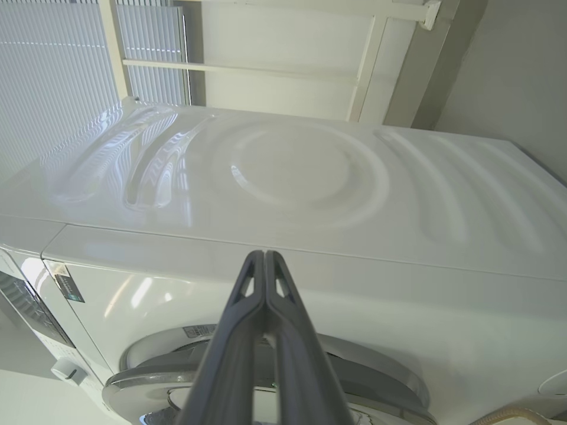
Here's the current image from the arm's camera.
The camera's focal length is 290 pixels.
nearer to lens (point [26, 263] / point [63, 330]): point [26, 263]
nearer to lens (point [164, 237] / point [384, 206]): point [164, 237]
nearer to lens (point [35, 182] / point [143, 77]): point [35, 182]
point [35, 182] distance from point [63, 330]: 19.2 cm
